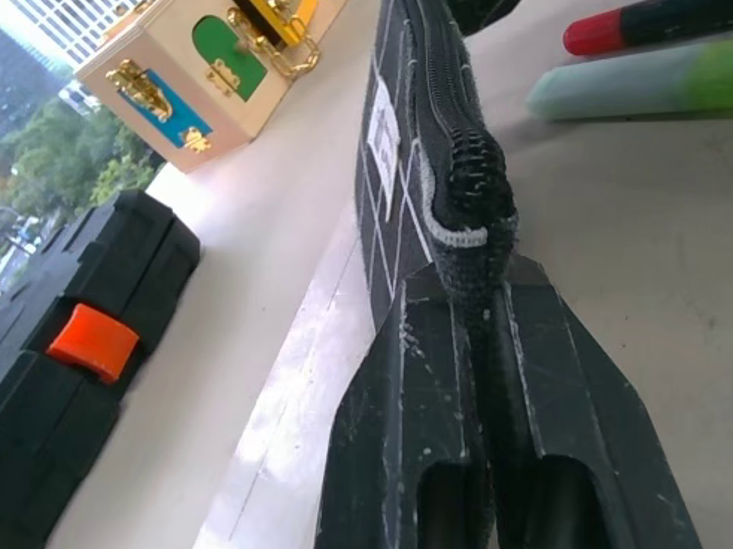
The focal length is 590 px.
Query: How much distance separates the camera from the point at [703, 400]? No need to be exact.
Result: I'd estimate 13 cm.
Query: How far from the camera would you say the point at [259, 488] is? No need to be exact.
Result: I'd estimate 21 cm.
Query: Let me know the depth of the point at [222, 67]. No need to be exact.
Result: Its depth is about 46 cm.
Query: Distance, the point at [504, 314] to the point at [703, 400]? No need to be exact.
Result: Estimated: 8 cm.
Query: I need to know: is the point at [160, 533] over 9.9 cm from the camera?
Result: yes
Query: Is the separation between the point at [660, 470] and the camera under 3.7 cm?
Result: no
